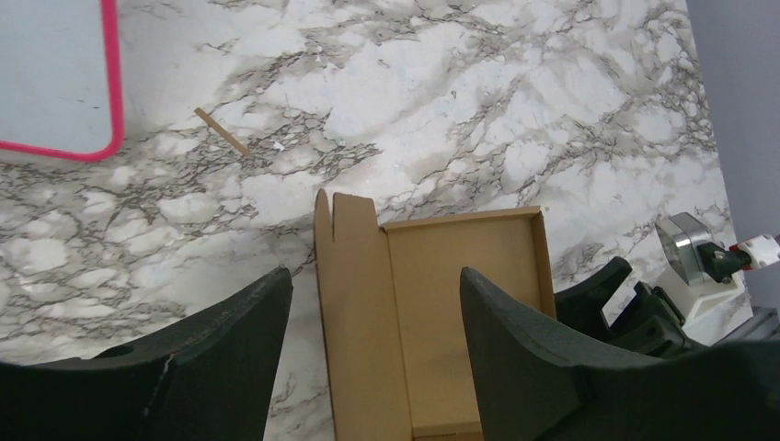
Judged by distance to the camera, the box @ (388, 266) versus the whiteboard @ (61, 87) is farther.
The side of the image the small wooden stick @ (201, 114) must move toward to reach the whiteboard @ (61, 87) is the left.
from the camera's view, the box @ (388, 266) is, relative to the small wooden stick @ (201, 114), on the right.
